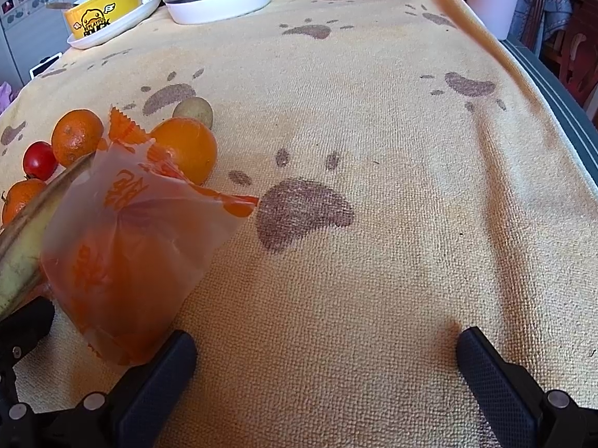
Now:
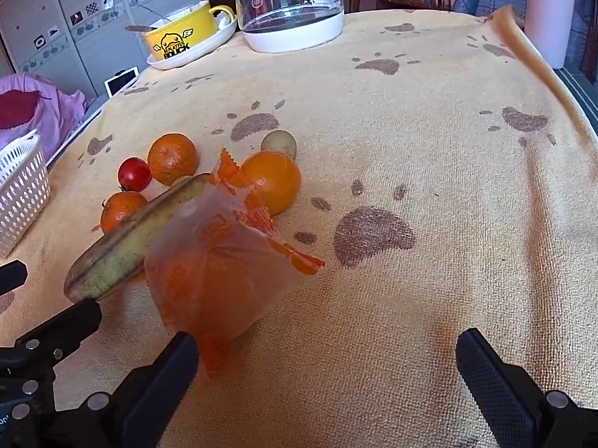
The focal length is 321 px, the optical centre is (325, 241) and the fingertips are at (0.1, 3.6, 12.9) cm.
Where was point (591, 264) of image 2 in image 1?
[560, 236]
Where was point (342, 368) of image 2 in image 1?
[277, 378]
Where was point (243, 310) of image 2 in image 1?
[150, 309]
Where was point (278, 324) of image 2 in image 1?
[195, 327]
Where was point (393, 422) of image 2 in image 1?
[348, 442]
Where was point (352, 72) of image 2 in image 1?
[279, 38]
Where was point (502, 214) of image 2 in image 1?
[454, 182]
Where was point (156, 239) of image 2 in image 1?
[51, 227]
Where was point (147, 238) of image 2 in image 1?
[44, 232]
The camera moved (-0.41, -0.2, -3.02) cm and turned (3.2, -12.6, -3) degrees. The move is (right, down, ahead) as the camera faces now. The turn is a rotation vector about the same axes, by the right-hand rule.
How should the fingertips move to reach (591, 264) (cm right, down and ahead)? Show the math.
In image 1: (560, 236)
Lens distortion: too large to triangulate
Depth by eye ≈ 12.7 cm
Right of the camera ≈ 14.2 cm
Down from the camera ≈ 1.3 cm
From the fingertips = (right, down, depth) - fingertips = (14.2, 1.3, 12.7) - (0.1, 3.6, 12.9) = (14.1, -2.3, -0.2) cm
Between the fingers? no
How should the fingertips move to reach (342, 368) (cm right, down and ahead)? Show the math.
In image 1: (277, 378)
Lens distortion: small
With the camera's turn undone = (277, 378) rotated by (-3.2, 12.6, 3) degrees = (340, 397)
Parallax in y = 397 - 368 = 29 px
Pixels from centre = 397 - 241 = 156 px
Depth = (focal length · move down - pixels from centre · move ahead) / parallax = (321 · (-0.2) - 156 · (-3.02)) / 29 = (-64.2 - (-471.12)) / 29 = 406.92 / 29 = 14.0 cm
Right of the camera ≈ 0.8 cm
Down from the camera ≈ 5.9 cm
From the fingertips = (right, down, depth) - fingertips = (0.8, 5.9, 14.0) - (0.1, 3.6, 12.9) = (0.7, 2.3, 1.1) cm
Between the fingers? no
